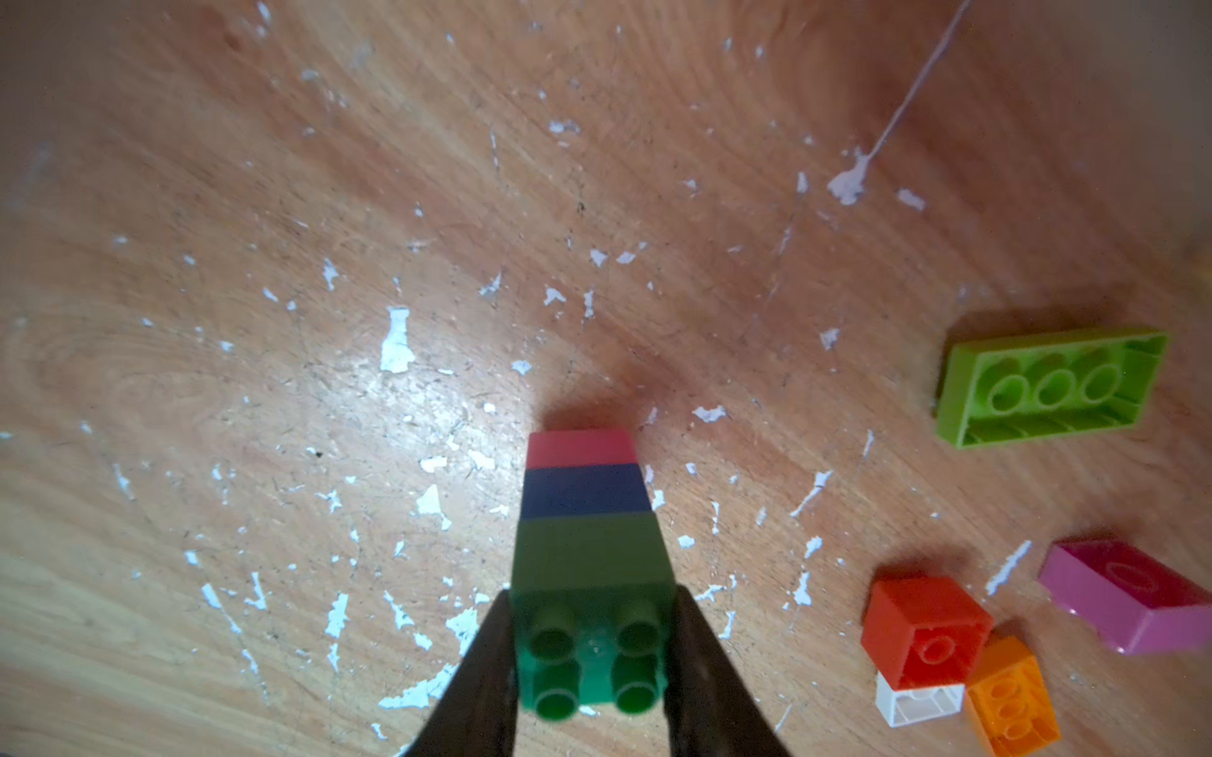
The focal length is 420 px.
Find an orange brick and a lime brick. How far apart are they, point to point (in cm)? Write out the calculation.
Orange brick: at (1009, 697), depth ≈ 18.8 cm
Lime brick: at (1048, 387), depth ≈ 14.1 cm
Difference in the image plane ≈ 13.5 cm
Depth difference = 18.8 − 14.1 = 4.7 cm
Distance = √(difference in the image plane² + depth difference²) = √(13.5² + 4.7²) = 14.3 cm
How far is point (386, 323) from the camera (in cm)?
12.5
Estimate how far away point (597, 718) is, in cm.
18.8
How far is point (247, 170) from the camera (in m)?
0.109
